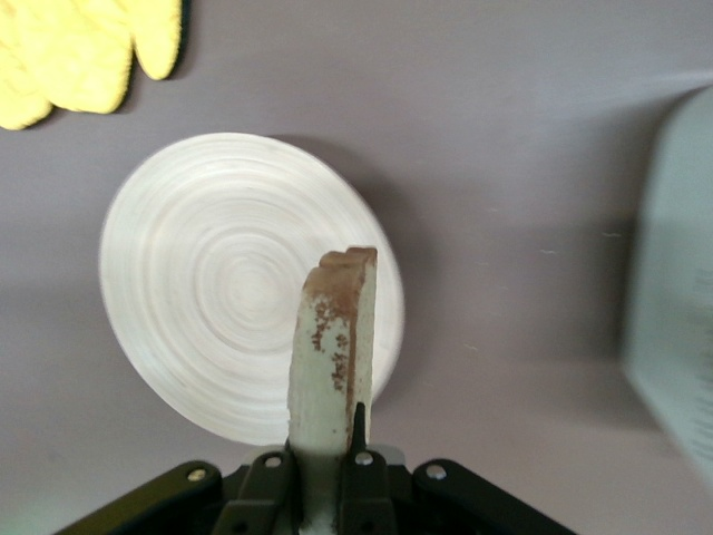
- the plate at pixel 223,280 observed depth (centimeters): 42.9
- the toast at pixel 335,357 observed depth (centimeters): 11.7
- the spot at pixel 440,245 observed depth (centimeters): 38.1
